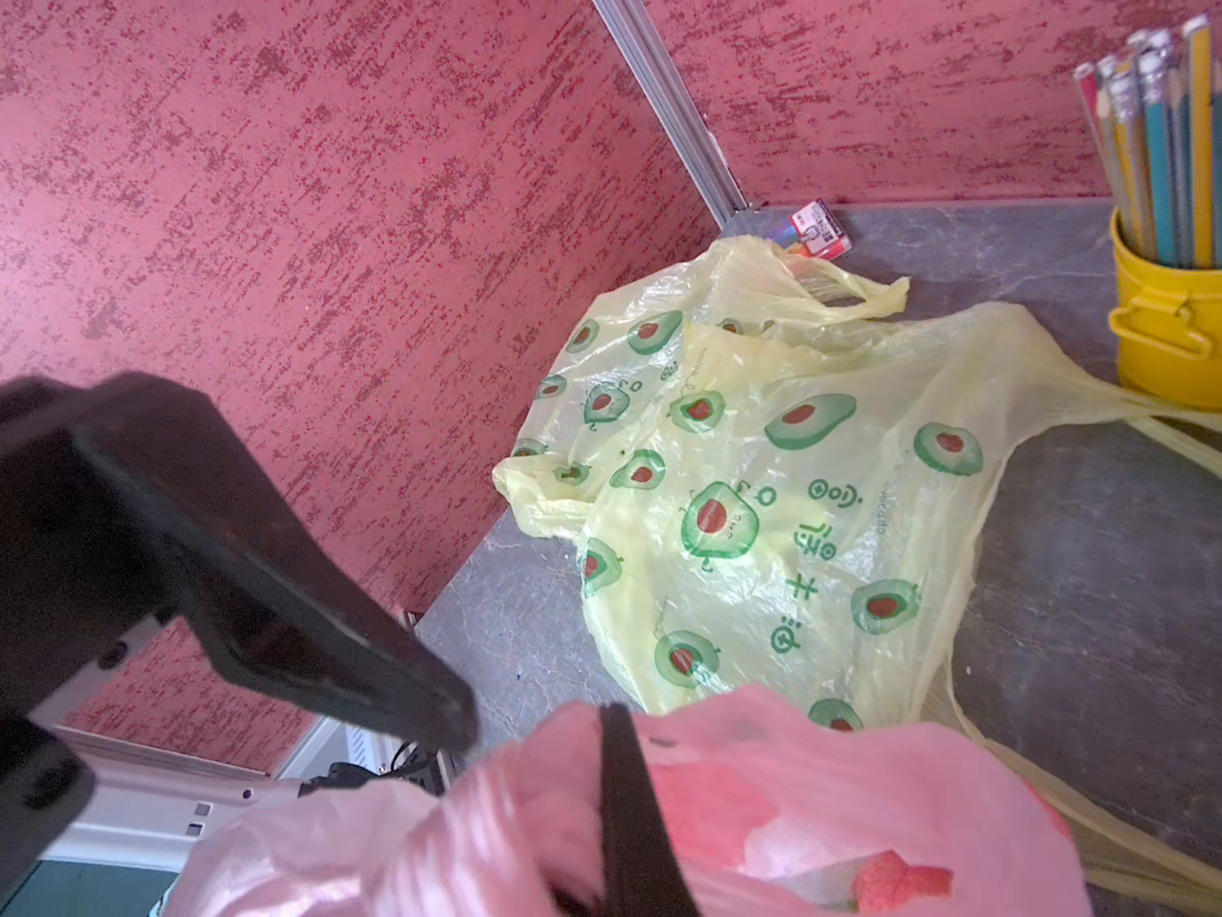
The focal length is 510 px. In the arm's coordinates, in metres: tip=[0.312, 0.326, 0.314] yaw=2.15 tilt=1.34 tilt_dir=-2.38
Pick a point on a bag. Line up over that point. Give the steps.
Bag: at (762, 447)
Where the gripper would land: below the picture
Gap right in the picture ≈ 0.000 m
Gap up in the picture ≈ 0.269 m
Picture right, in the arm's axes = (cos(yaw), sin(yaw)) = (cos(2.15), sin(2.15)) = (-0.547, 0.837)
Picture up, in the arm's axes = (-sin(yaw), cos(yaw)) = (-0.837, -0.547)
Move = gap right * picture right + gap up * picture up = 0.000 * (-0.547, 0.837) + 0.269 * (-0.837, -0.547) = (-0.225, -0.147) m
Goal = tip + move = (0.312, 0.326) + (-0.225, -0.147) = (0.087, 0.179) m
Distance to move = sqrt((-0.225)^2 + (-0.147)^2) = 0.269 m
Lined up before moving (within 0.02 m)? 0.269 >= 0.02, so no
